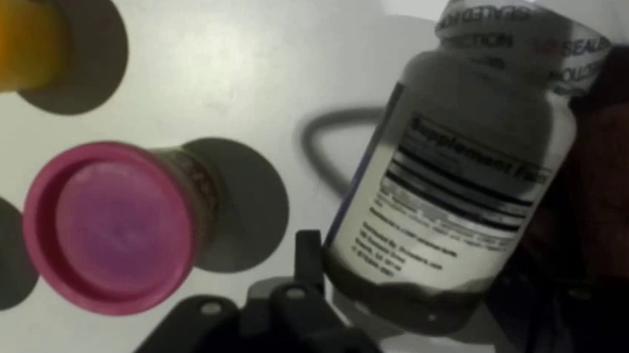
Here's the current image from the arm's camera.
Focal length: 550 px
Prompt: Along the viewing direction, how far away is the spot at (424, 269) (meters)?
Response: Roughly 0.132 metres

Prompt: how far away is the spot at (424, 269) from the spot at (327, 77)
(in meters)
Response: Roughly 0.084 metres

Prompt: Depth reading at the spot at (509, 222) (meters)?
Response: Roughly 0.129 metres

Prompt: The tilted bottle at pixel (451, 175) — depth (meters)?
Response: Roughly 0.126 metres

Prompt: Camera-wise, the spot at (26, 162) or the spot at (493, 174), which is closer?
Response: The spot at (493, 174)

